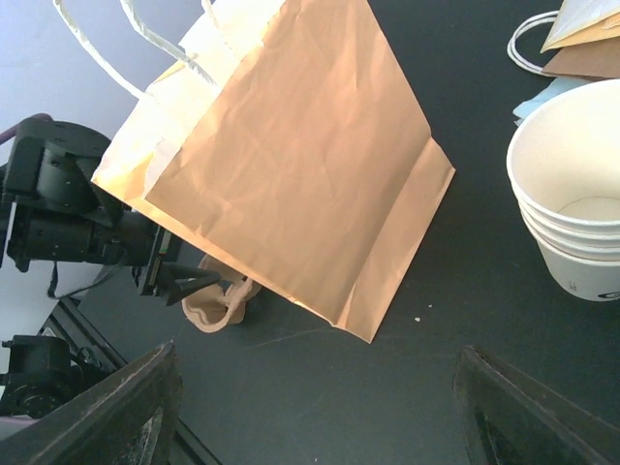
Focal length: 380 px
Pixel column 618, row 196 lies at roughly twenty-seven centimetres from the camera.
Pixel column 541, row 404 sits six centimetres from the camera.
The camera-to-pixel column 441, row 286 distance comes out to thirty-seven centimetres.
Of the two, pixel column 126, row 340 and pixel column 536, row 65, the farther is pixel column 126, row 340.
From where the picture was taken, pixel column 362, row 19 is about twenty-six centimetres away.
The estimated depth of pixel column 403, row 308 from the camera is thirty-eight centimetres.
